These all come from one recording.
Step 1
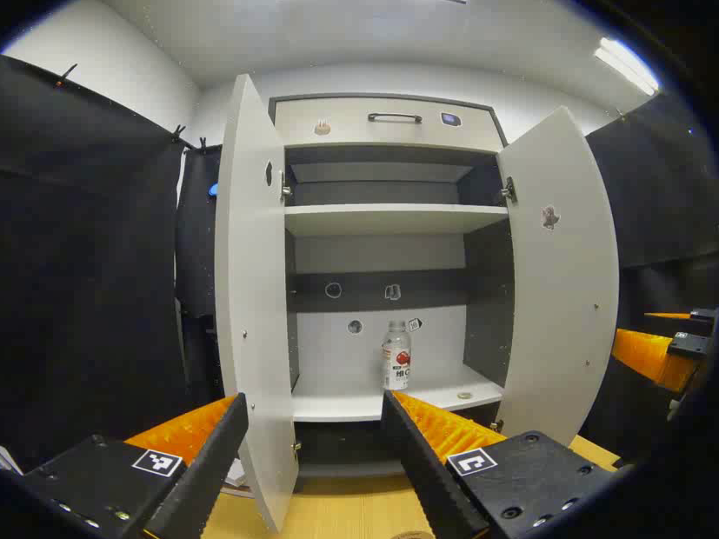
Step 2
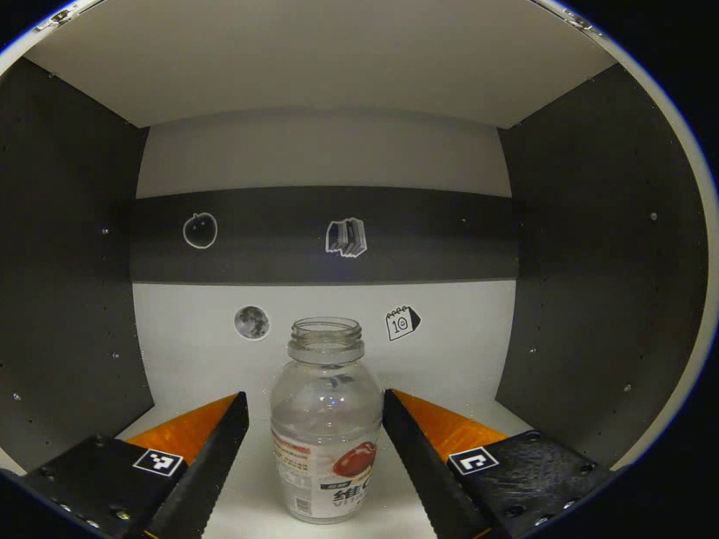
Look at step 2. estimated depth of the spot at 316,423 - 11.6 cm
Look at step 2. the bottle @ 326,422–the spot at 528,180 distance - 34.3 cm
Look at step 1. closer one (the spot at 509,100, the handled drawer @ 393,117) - The handled drawer @ 393,117
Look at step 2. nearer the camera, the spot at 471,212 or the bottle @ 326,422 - The bottle @ 326,422
